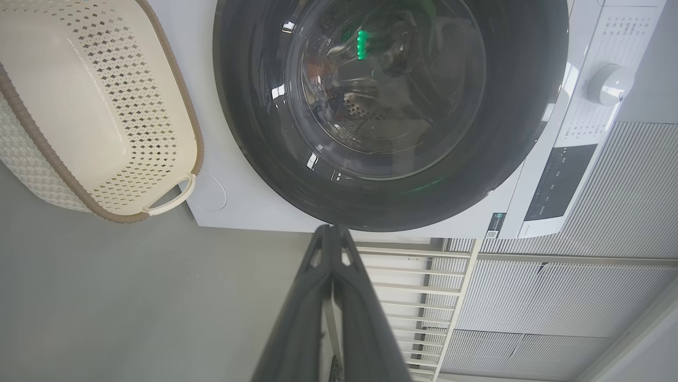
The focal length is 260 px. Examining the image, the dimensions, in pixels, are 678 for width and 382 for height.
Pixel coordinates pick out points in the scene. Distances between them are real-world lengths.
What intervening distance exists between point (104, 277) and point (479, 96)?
0.648m

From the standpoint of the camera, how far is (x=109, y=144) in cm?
41.5

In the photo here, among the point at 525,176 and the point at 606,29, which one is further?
the point at 525,176

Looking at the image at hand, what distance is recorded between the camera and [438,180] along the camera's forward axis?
0.415 metres

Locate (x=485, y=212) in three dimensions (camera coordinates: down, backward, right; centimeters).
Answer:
(4.9, -46.1, 26.7)

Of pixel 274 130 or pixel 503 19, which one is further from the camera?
pixel 274 130

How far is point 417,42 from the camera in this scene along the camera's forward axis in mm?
365

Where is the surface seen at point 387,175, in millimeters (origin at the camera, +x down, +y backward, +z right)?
(-16, -438, 84)

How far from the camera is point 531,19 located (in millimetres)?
284

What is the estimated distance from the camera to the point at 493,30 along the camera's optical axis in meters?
0.317

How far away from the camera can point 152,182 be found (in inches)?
16.13

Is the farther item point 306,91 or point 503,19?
point 306,91

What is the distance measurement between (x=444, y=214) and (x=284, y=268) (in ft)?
3.124

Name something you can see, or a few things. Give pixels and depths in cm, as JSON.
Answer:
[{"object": "basket", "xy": [80, 106], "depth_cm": 36.8}]

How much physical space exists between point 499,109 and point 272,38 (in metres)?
0.329

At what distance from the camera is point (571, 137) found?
37.8 cm

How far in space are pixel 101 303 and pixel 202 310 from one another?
282mm

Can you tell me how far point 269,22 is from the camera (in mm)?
334
